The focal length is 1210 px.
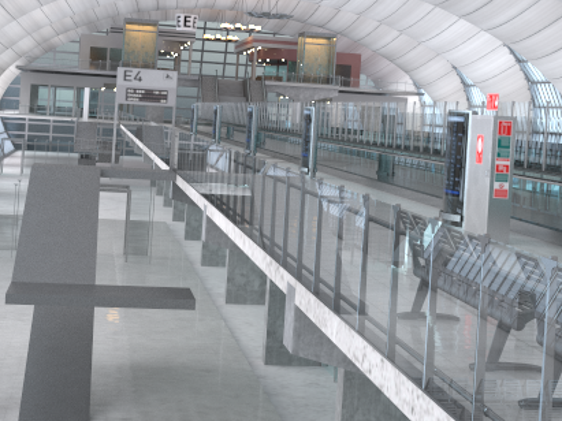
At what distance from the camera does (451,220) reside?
18.9 meters

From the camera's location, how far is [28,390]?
26535mm

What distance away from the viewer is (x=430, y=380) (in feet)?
24.2

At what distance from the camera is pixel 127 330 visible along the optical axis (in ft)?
119

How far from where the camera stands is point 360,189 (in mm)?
28434

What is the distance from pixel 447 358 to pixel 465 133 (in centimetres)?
1190

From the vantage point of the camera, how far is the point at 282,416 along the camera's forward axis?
27.5 meters

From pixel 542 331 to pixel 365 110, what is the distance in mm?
32403

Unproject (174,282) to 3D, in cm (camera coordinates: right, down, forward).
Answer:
(-403, 270, 4656)

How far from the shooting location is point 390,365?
8.40 m

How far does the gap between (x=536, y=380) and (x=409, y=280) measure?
2354mm

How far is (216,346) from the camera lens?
34.5 metres

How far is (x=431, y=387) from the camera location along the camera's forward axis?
24.1ft

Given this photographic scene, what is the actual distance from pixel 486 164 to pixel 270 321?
16295 mm

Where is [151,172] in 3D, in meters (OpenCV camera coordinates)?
(-3.24, -0.95, 30.52)

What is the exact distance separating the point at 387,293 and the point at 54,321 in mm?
21730

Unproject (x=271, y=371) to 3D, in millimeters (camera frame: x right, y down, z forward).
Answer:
(-235, 4177, 32135)

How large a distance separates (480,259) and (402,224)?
66.7 inches
